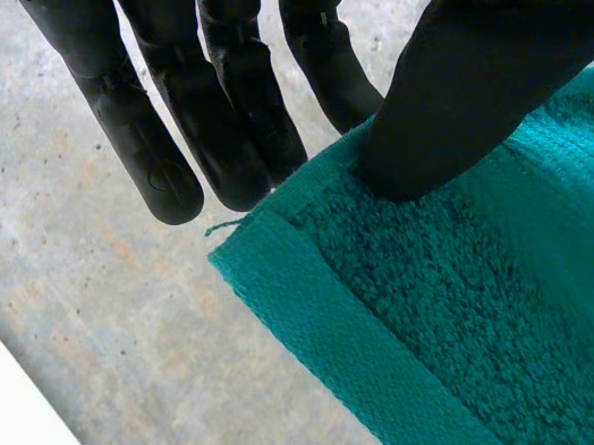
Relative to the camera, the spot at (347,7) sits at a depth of 29.3 in.
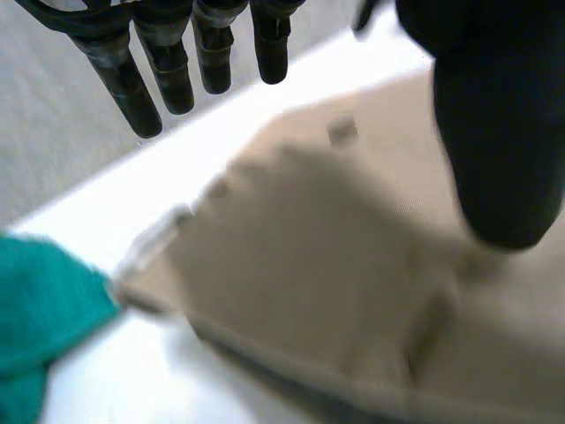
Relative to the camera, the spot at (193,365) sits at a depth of 8.1 in.
